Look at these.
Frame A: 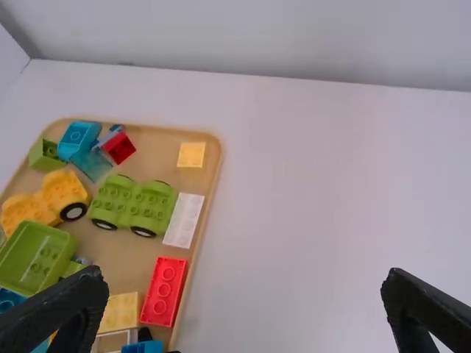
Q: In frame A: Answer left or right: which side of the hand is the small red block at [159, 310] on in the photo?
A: left
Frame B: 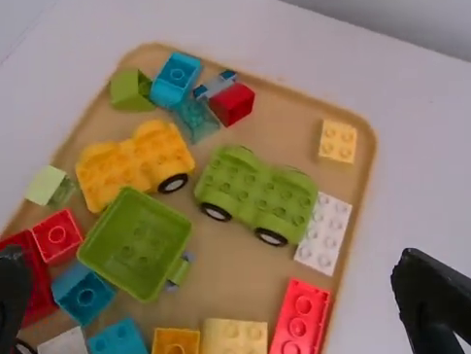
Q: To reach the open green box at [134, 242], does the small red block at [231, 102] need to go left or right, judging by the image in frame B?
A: left
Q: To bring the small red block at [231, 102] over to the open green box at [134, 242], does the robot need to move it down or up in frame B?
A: down
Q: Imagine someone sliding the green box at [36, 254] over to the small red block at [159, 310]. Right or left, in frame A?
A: right
